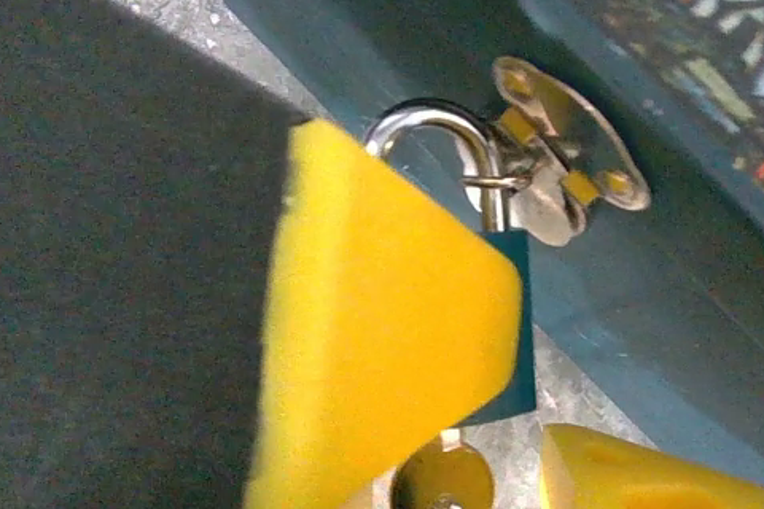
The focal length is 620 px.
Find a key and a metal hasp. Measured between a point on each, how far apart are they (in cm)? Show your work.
Key: pixel (444, 490), depth ≈ 7.9 cm
Metal hasp: pixel (559, 167), depth ≈ 8.7 cm
Difference across the image ≈ 4.5 cm
Depth difference = 8.7 − 7.9 = 0.8 cm
Straight-line distance = √(difference across the image² + depth difference²) = √(4.5² + 0.8²) = 4.6 cm
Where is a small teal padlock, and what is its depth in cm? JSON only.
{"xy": [524, 379], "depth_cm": 8.0}
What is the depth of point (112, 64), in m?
0.046
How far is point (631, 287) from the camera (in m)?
0.105
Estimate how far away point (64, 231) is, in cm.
4.4
